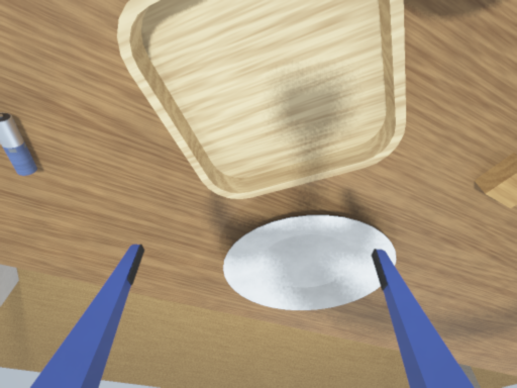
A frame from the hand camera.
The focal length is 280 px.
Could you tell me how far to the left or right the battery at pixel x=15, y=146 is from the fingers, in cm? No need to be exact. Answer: Left: 19 centimetres
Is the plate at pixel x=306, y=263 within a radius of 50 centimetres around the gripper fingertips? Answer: Yes
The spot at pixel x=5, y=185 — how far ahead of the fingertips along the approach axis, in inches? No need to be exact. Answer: 4 inches
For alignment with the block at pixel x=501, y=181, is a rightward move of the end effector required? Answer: Yes
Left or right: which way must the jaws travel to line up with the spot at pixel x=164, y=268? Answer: Left
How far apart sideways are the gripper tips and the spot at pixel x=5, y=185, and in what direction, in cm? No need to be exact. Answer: Left: 24 centimetres
